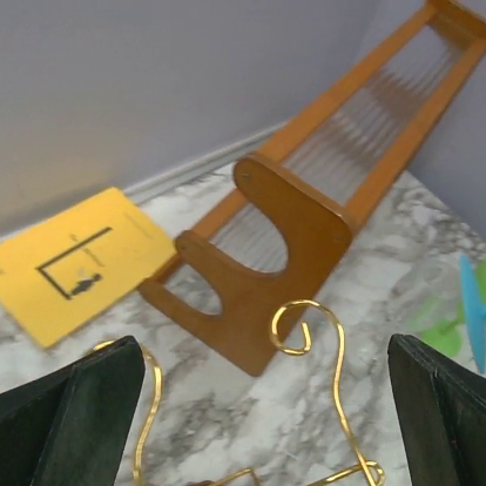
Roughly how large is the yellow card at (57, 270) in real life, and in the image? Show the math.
Actual size ≈ 21.2 cm
Edge pixels: (3, 307), (143, 213)
Size in pixels = √((143 − 3)² + (307 − 213)²) = 169 px
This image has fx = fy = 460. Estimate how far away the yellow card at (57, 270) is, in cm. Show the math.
Distance from the camera = focal length × actual size ÷ size in pixels = 460 × 21.2 ÷ 169 = 57.7 cm
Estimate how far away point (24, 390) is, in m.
0.097
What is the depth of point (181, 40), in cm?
56.7
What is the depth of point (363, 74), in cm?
48.2
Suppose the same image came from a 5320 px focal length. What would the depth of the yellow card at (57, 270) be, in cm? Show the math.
Distance from the camera = focal length × actual size ÷ size in pixels = 5320 × 21.2 ÷ 169 = 667.4 cm
